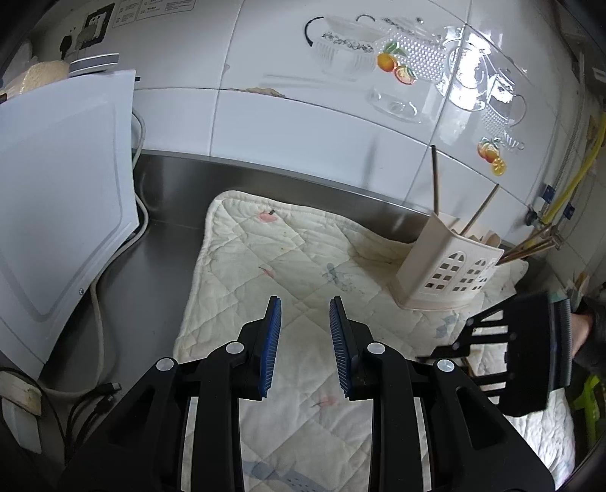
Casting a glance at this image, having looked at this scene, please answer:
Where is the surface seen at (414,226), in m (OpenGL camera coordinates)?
(0.189, 0.031, -0.374)

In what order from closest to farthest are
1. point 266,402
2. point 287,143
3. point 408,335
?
point 266,402
point 408,335
point 287,143

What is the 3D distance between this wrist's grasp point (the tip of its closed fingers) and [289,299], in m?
0.164

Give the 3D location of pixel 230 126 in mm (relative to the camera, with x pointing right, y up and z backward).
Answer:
(-110, 173, -297)

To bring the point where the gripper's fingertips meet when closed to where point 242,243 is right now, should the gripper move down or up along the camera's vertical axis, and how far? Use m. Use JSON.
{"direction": "up", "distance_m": 0.036}

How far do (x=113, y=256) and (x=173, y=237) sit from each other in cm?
11.0

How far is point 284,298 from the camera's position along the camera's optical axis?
0.289 m

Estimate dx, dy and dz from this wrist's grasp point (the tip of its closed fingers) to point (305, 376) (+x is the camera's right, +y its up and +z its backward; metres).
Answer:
(0.000, -0.099, -0.081)

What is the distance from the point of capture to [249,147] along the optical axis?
12.55 inches

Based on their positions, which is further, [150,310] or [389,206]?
[389,206]

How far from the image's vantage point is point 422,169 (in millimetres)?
337

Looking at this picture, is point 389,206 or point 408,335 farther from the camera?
point 389,206

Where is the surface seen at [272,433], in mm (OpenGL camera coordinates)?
(-29, -166, -155)

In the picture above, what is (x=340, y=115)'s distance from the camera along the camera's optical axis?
29.2 cm

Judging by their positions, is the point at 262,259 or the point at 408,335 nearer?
the point at 408,335

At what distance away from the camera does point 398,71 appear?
0.803ft

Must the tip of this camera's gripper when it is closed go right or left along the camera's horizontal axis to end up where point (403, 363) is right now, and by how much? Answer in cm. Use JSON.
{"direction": "right", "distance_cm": 3.3}

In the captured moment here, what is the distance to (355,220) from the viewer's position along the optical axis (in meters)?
0.365

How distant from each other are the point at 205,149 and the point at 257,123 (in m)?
0.092

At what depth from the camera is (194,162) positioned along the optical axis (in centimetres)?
31.5

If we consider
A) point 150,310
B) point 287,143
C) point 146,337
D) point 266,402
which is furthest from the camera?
point 287,143

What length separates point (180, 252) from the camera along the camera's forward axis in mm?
319

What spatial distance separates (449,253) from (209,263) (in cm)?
32.2

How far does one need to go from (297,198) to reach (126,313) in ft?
0.952

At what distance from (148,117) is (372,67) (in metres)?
0.351

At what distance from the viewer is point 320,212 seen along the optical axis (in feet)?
1.139

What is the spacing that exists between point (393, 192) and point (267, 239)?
0.220 metres
